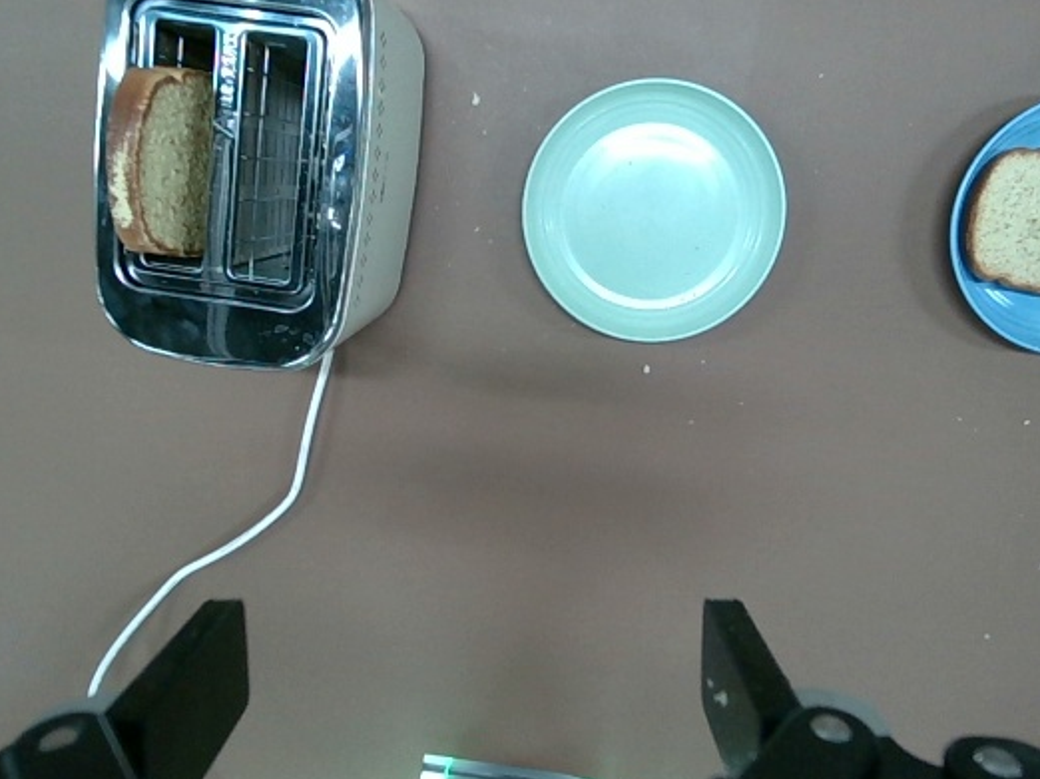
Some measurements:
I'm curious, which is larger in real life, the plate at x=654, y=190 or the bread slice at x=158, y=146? the plate
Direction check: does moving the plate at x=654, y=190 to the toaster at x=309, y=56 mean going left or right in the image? left
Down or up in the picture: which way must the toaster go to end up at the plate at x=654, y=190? down
